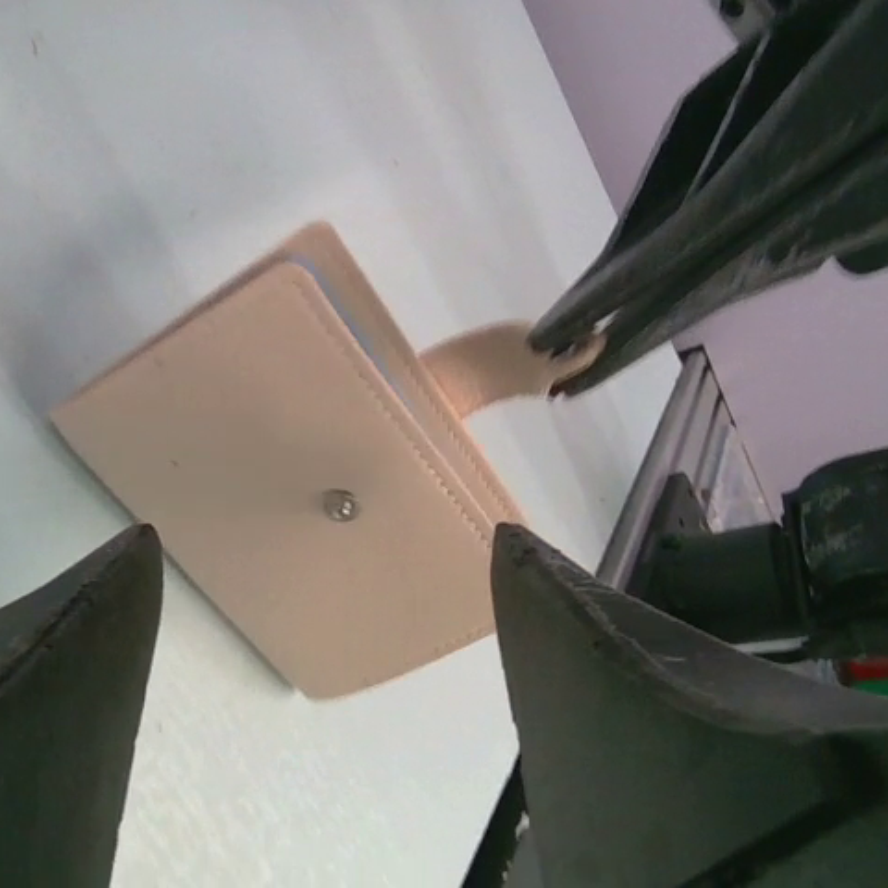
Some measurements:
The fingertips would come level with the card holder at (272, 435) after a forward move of 3.3 cm.
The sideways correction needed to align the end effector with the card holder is 1.2 cm to the left.
